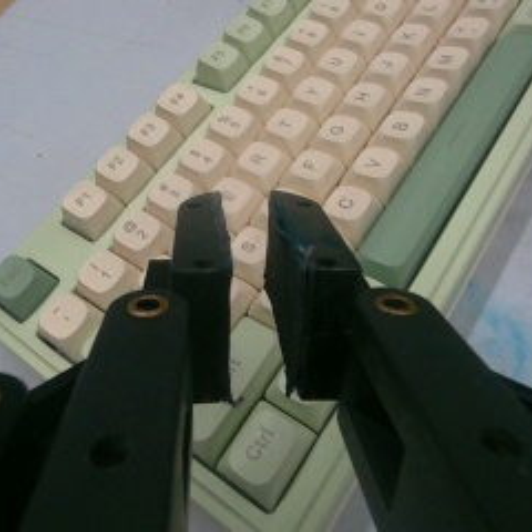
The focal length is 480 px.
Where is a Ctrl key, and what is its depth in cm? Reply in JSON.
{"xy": [262, 457], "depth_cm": 12.1}
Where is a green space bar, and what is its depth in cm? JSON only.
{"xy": [411, 224], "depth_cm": 14.7}
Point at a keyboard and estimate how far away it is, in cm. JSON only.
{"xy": [373, 105], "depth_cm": 17.5}
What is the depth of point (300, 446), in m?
0.124
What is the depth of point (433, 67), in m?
0.177
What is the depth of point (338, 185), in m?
0.167
